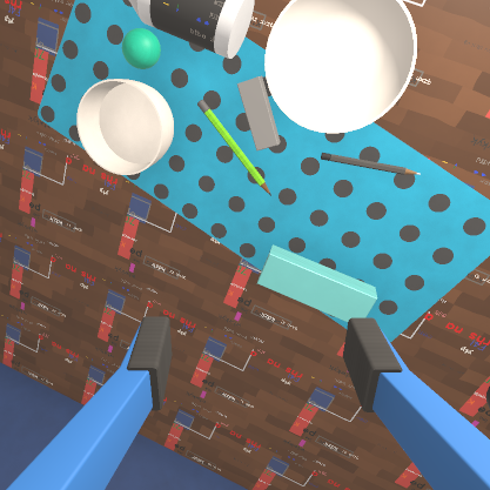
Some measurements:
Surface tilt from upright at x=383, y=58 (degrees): 57
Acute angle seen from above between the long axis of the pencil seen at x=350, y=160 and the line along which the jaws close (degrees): 7
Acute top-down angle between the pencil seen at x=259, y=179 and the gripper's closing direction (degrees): 51
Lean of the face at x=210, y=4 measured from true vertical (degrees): 76
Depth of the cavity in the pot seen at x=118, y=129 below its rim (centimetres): 3.9
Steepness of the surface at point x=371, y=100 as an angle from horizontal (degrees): 45
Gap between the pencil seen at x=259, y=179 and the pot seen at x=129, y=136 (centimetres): 3.5
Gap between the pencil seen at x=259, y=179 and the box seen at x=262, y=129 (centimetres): 1.8
